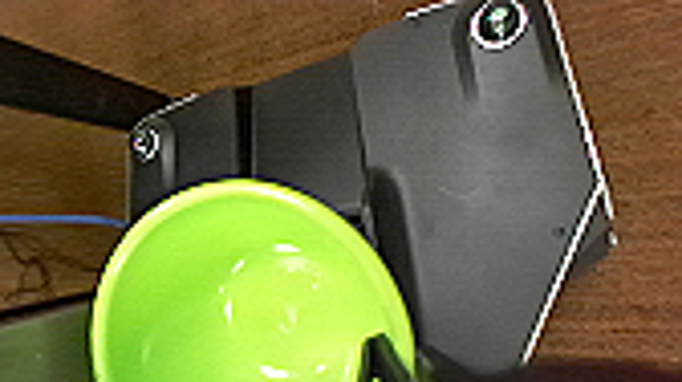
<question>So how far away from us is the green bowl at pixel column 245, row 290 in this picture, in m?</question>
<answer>0.165</answer>
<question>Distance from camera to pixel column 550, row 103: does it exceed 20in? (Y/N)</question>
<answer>N</answer>
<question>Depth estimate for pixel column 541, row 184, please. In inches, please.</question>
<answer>14.3</answer>
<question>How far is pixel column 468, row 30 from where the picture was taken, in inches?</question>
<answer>16.3</answer>
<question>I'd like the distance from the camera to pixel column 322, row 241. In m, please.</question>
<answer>0.148</answer>
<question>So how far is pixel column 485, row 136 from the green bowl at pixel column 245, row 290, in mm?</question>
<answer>320</answer>
